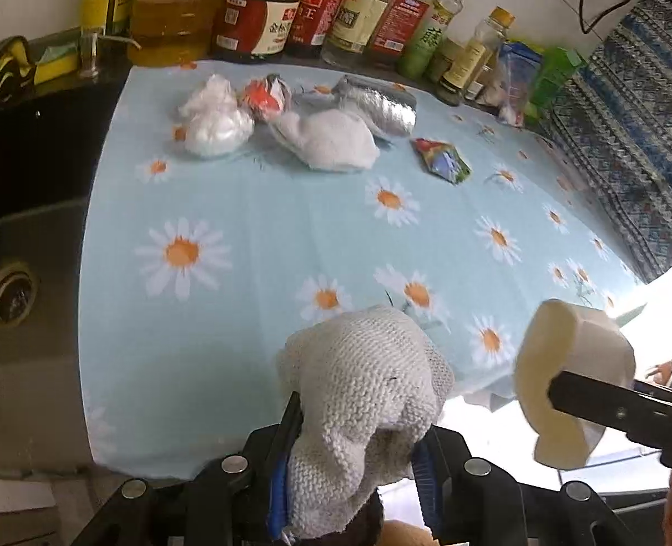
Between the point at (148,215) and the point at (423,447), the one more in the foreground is the point at (423,447).
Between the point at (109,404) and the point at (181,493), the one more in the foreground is the point at (181,493).
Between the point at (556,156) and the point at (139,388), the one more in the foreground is the point at (139,388).
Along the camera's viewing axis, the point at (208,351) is 186 millimeters out.
